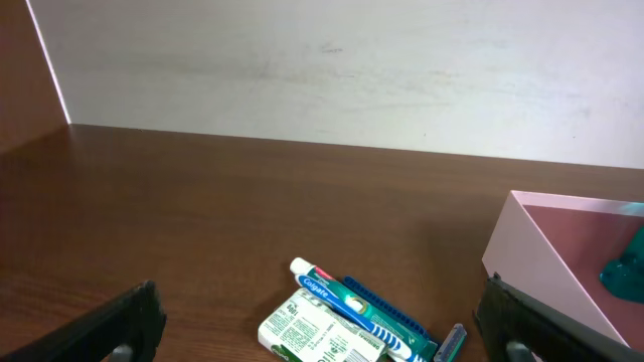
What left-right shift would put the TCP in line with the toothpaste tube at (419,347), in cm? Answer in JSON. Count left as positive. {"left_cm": -7.7}
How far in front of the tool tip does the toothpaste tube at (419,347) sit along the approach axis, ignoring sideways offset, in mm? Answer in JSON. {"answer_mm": 103}
